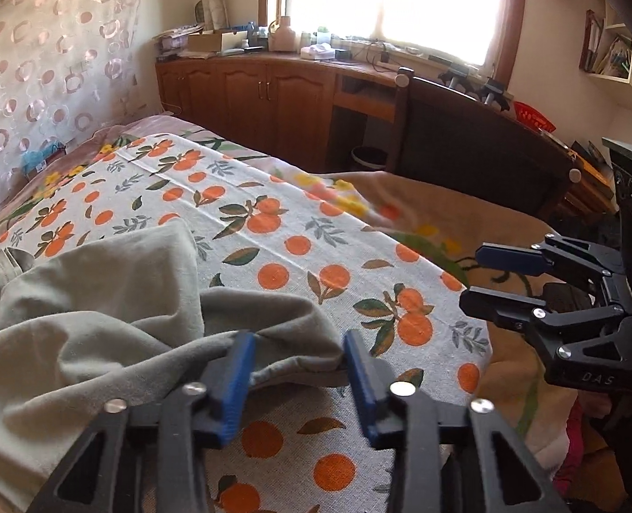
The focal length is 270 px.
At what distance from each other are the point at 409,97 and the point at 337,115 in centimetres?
74.9

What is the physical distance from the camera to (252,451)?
109 mm

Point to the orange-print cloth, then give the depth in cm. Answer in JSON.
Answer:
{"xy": [296, 248], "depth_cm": 20.3}

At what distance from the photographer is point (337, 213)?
0.769 feet

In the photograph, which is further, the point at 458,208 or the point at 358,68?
the point at 358,68

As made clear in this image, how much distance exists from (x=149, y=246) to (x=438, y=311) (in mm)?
192

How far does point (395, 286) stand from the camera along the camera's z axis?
0.622ft

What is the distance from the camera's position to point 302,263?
0.636 feet

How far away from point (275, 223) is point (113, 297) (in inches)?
5.31

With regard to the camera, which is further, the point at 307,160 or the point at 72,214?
the point at 307,160

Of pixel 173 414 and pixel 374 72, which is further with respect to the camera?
pixel 374 72

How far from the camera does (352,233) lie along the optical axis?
0.22 meters

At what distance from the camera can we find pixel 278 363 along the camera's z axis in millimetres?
110

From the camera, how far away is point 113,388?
3.01 inches

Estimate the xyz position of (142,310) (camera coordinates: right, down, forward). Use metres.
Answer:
(-0.092, 0.028, 0.122)

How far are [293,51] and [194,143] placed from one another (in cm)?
141.0

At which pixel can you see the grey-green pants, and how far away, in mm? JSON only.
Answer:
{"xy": [84, 328], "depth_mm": 90}

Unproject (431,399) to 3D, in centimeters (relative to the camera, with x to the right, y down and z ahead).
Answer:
(3.6, 4.2, 7.0)

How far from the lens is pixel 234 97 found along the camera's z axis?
4.387ft
